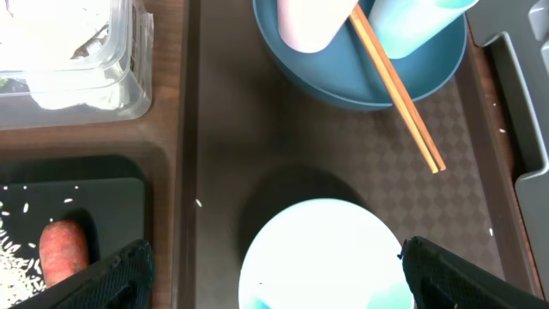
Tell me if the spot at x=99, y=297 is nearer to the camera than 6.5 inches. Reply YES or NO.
YES

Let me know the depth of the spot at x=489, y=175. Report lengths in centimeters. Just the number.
27.2

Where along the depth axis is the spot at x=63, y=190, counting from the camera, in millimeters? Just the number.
223

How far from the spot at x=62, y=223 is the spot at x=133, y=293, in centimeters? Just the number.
15.3

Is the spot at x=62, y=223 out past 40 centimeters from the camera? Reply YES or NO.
NO

